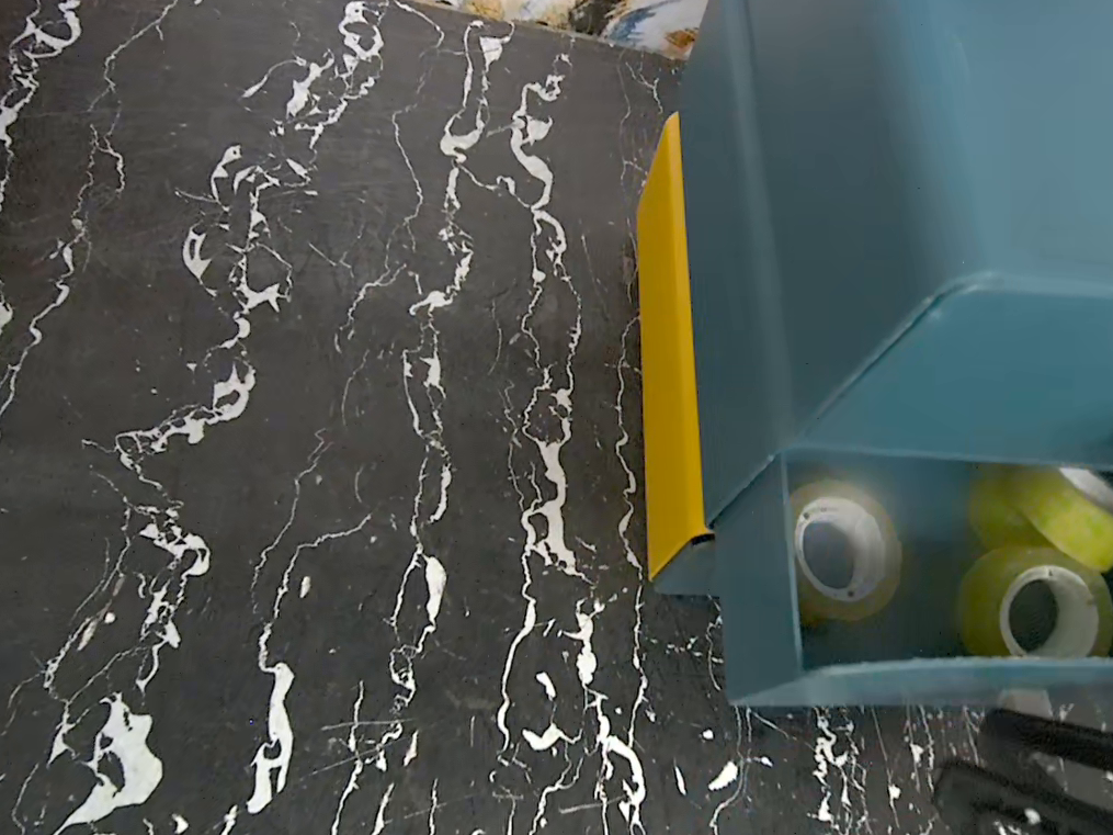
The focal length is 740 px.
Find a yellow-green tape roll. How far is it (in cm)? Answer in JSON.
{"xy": [1082, 631], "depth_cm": 28.7}
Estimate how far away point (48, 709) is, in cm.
27.9
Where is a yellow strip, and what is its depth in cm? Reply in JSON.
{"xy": [666, 270], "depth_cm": 33.7}
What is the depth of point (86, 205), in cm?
35.5
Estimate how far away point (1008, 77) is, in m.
0.171
